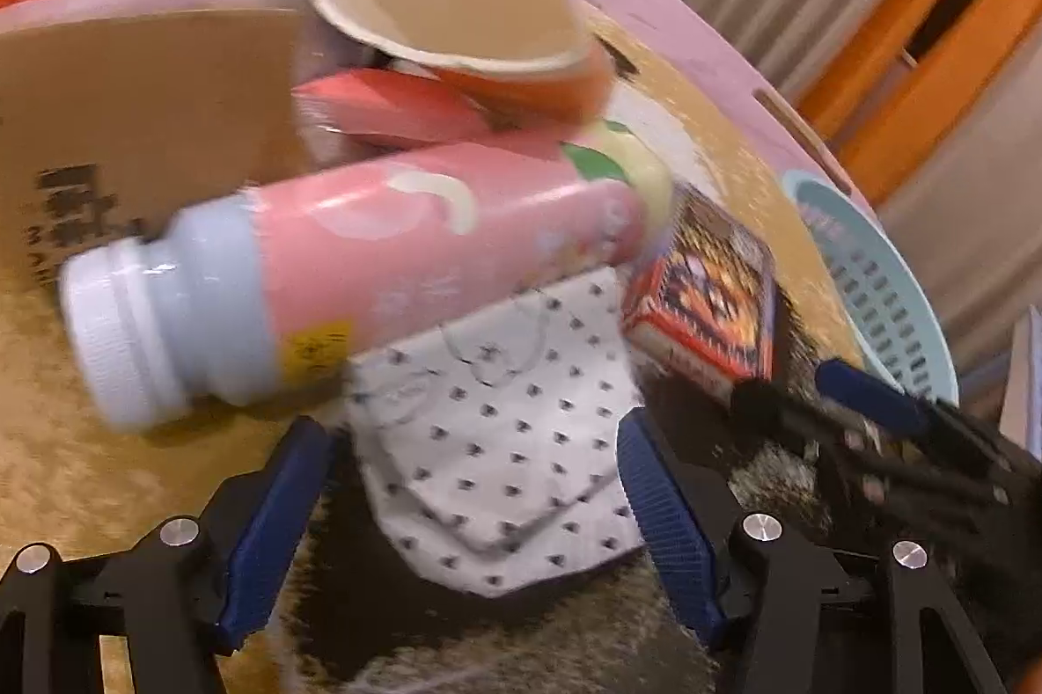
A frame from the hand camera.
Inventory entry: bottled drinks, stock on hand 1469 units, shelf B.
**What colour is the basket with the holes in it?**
The basket is a light teal blue.

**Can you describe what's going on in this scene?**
A gripper with dark blue finger pads is positioned around a folded spotted cloth on a cluttered surface. A pink-labelled bottle lies across the cloth, with a small red patterned box, a brown cardboard item and a paper-cup-like container nearby. A light teal basket and some orange and beige drapery-like material appear toward the right.

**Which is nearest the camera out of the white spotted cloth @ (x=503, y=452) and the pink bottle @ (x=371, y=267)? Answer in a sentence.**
It looks like the pink bottle is nearer.

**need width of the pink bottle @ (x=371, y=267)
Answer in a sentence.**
It measures about 41 mm.

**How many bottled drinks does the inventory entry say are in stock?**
The entry lists 1469 units of bottled drinks in stock.

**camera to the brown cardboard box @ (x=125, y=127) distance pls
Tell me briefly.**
About 93 mm from the camera.

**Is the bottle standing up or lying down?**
The bottle is lying on its side.

